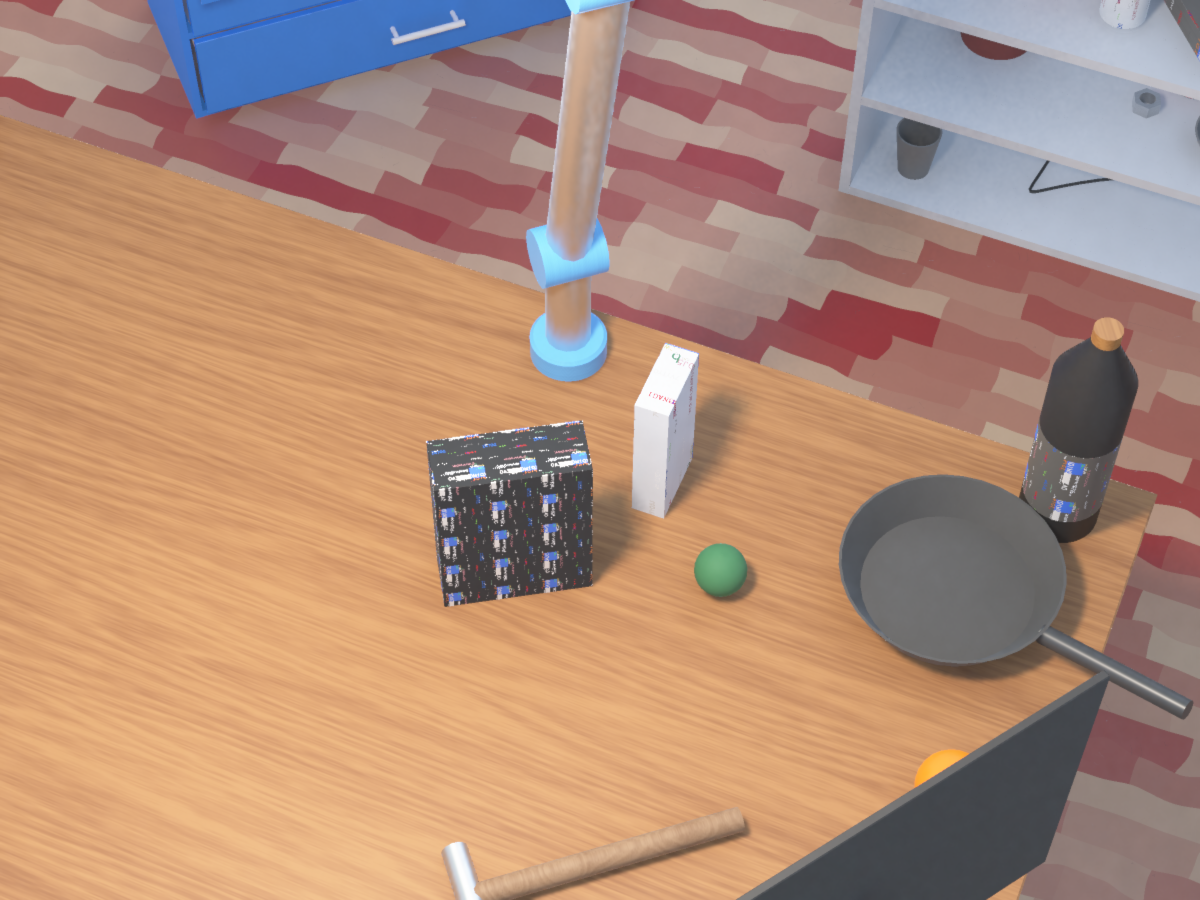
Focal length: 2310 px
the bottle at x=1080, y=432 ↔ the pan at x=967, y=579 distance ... 0.2 meters
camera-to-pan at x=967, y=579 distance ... 2.5 meters
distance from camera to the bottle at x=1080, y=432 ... 2.4 meters
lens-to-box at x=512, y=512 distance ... 2.3 meters
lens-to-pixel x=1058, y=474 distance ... 2.4 meters
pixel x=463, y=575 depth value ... 2.4 meters
